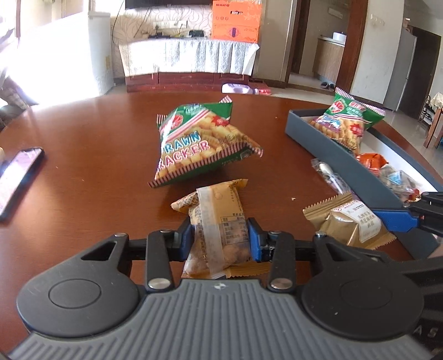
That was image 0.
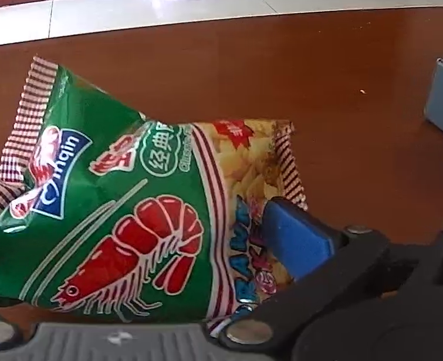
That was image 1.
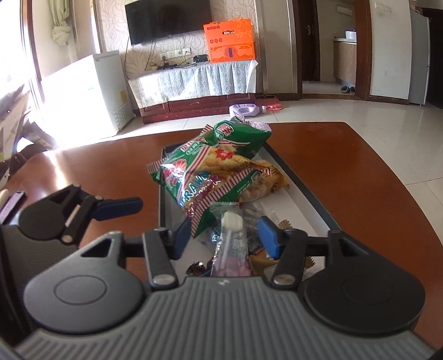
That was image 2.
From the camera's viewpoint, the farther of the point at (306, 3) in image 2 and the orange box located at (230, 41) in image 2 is the point at (306, 3) in image 2.
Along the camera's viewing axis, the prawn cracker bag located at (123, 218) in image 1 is 12.1 cm out.
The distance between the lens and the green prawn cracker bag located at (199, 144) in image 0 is 20.3 cm.
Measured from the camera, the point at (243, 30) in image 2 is 143.0 cm away.
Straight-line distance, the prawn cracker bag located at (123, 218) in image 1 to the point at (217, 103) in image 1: 17.6 cm.
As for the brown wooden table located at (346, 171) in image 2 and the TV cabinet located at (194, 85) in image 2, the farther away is the TV cabinet.
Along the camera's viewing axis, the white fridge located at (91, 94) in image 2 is 157.0 cm out.
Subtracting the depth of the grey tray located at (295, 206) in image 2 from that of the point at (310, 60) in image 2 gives 268.6 cm.
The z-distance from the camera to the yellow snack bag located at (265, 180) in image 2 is 25.3 cm.
